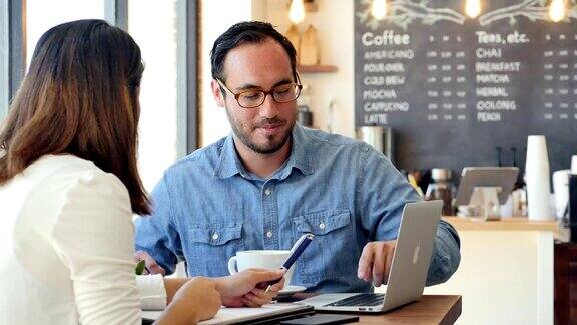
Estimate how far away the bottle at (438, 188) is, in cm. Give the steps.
Edges: (442, 167), (444, 215)
Physical size ≈ 25.4 cm
Size in pixels = √((444 - 442)² + (215 - 167)²) = 48 px
Focal length ≈ 990 px
Depth = focal length · physical size / size in pixels = 990 · 25.4 / 48 = 523.9 cm
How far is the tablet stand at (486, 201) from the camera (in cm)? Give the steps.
Edges: (467, 204), (500, 204)
Physical size ≈ 16.1 cm
Size in pixels = 500 - 467 = 33 px
Depth = focal length · physical size / size in pixels = 990 · 16.1 / 33 = 483.0 cm
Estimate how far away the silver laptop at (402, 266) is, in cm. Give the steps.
Edges: (318, 310), (440, 199)
Physical size ≈ 31.1 cm
Size in pixels = √((440 - 318)² + (310 - 199)²) = 165 px
Depth = focal length · physical size / size in pixels = 990 · 31.1 / 165 = 186.6 cm
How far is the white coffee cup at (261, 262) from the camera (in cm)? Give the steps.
Edges: (229, 258), (292, 275)
Physical size ≈ 12.3 cm
Size in pixels = √((292 - 229)² + (275 - 258)²) = 65 px
Depth = focal length · physical size / size in pixels = 990 · 12.3 / 65 = 187.3 cm
